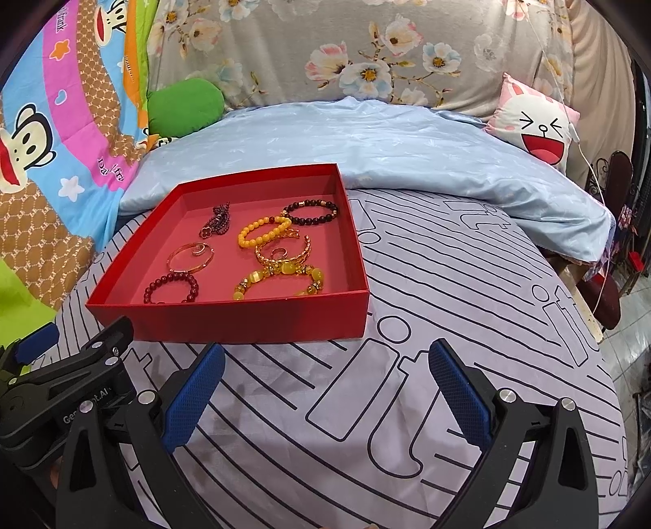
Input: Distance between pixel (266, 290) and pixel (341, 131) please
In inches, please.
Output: 18.7 in.
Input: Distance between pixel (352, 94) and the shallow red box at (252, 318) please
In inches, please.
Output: 42.6 in.
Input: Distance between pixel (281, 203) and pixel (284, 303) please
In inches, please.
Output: 8.8 in.
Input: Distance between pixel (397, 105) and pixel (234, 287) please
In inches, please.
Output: 39.9 in.
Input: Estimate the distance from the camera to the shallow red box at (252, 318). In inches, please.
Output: 6.1 in.
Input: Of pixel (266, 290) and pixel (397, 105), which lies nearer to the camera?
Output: Pixel (266, 290).
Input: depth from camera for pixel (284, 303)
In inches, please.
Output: 5.7 in.
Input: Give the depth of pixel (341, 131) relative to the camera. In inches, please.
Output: 20.8 in.
